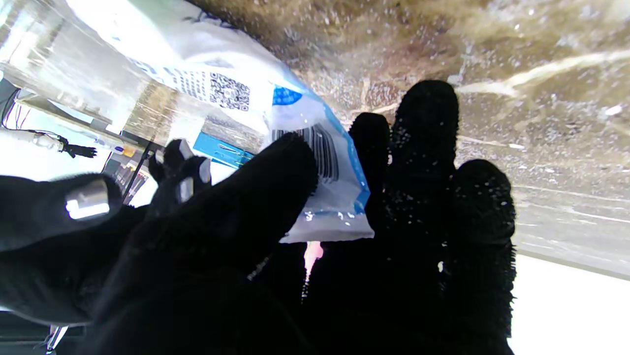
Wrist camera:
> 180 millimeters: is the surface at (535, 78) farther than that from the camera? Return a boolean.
False
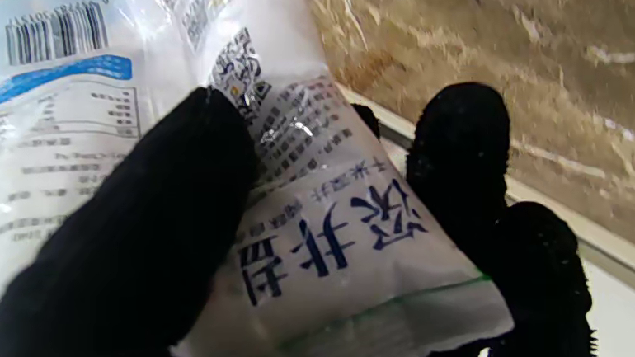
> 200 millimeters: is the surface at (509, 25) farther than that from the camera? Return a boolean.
True
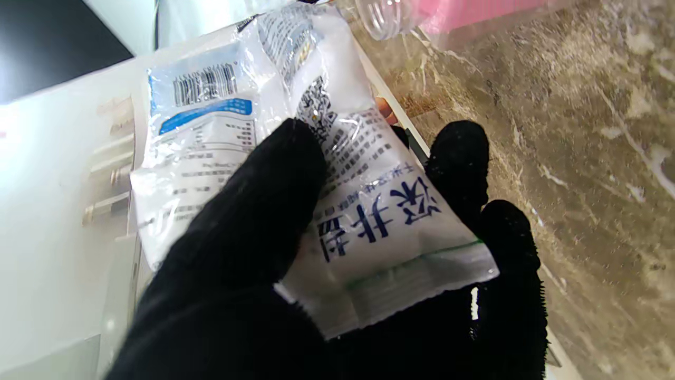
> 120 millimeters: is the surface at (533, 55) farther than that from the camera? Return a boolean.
True
